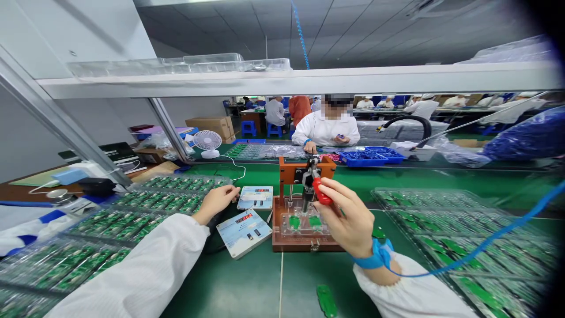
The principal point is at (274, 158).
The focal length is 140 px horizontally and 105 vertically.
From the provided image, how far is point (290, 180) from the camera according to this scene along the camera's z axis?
0.322m

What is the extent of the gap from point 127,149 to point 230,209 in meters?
0.703

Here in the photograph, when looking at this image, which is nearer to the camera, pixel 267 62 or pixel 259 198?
pixel 267 62

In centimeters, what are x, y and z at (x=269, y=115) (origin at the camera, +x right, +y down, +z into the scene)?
(-12.0, -139.3, 334.8)

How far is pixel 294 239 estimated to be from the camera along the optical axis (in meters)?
0.324

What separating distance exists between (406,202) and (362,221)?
0.478 meters

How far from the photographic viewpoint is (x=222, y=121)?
2.114m

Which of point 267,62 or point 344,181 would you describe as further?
point 344,181

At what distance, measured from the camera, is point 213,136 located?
33.24 inches

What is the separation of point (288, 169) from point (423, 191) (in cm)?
62.5

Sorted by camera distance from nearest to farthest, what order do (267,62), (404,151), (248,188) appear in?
(267,62) < (248,188) < (404,151)

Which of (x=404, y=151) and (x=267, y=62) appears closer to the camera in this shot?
(x=267, y=62)

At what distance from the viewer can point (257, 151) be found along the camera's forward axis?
39.02 inches

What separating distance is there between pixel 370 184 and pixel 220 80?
3.557ft

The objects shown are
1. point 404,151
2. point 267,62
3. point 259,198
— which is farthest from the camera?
point 404,151

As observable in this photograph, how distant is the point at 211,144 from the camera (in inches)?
35.33

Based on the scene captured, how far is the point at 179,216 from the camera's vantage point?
0.298 metres

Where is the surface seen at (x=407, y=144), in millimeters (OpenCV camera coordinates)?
(839, -122, 872)

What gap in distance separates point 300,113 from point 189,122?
75.27 inches

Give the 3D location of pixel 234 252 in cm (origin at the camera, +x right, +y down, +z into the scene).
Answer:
(-9.4, 29.3, 32.7)

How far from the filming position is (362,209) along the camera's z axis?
18.8cm

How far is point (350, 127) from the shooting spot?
1.111 meters

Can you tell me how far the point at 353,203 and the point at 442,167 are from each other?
128.1cm
